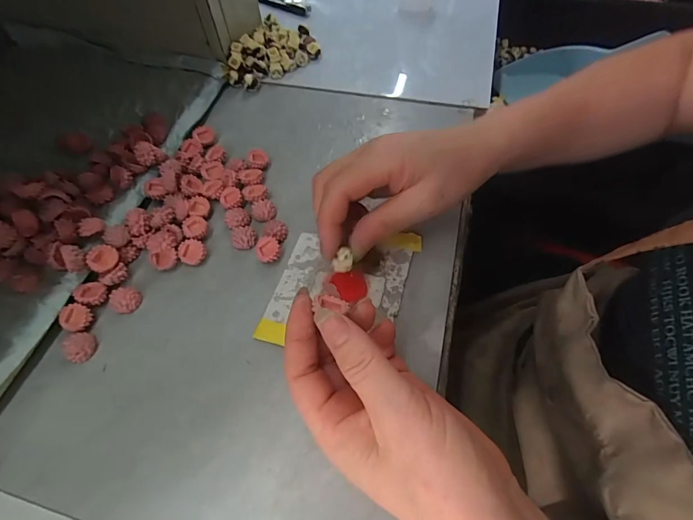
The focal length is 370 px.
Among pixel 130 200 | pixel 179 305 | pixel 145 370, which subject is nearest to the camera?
pixel 145 370

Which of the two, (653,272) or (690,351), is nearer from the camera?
(690,351)

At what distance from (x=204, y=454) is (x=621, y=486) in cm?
22.4

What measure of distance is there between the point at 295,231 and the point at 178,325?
4.39 inches

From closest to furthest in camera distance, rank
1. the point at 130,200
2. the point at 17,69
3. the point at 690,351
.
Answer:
1. the point at 690,351
2. the point at 130,200
3. the point at 17,69

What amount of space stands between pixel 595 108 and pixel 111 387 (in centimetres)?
38.7

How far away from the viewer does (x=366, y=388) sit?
17.4 centimetres

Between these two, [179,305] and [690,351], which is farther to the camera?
[179,305]

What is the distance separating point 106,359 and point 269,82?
0.32 m

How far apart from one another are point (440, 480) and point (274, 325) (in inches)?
5.66

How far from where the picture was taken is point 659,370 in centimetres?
20.5

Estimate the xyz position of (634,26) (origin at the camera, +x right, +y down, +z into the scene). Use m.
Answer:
(0.567, -0.460, 0.734)

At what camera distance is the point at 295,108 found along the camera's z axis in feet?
1.28

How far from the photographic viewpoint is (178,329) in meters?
0.26

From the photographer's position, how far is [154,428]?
22.6 centimetres

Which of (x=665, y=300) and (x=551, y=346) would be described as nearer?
(x=665, y=300)

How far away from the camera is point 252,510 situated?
0.20 m

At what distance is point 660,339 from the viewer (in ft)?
0.69

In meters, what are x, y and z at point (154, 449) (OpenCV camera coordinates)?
(-0.113, 0.112, 0.220)

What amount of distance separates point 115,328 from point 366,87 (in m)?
0.33

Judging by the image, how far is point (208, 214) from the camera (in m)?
0.32

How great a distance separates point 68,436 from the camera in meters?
0.23

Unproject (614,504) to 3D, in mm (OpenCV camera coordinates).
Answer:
(135, 123, 188)
